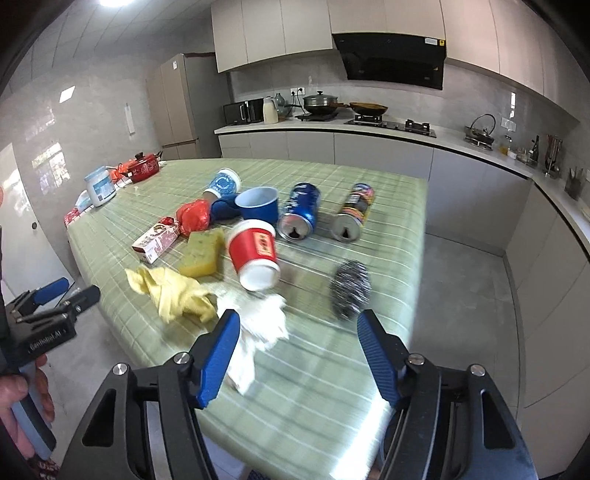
ok so the spot at pixel (201, 154) and the spot at pixel (167, 299), which one is further away from the camera in this shot
Reply in plain English.
Answer: Of the spot at pixel (201, 154) and the spot at pixel (167, 299), the more remote from the camera is the spot at pixel (201, 154).
What's the camera's distance to the spot at pixel (115, 157)? Round it. Reply in plain English.
Answer: The camera is separated from the spot at pixel (115, 157) by 6 feet.
Please tell me the depth of the spot at pixel (245, 88) as seen from the camera. Round it. Reply in plain English.
Answer: The spot at pixel (245, 88) has a depth from the camera of 7 feet.
How much farther off is the spot at pixel (186, 149) than the spot at pixel (354, 191)? Round it. Reply in plain English.
Answer: Relative to the spot at pixel (354, 191), the spot at pixel (186, 149) is further back by 5 feet.
Estimate the camera's range to the spot at pixel (431, 120). Round it. Reply in plain English.
Answer: In this image, the depth of the spot at pixel (431, 120) is roughly 5 feet.
Say how far the spot at pixel (115, 157) is from the spot at pixel (431, 120). Round it. Reply in plain English.
Answer: A string stretched from the spot at pixel (115, 157) to the spot at pixel (431, 120) would measure 11 feet.
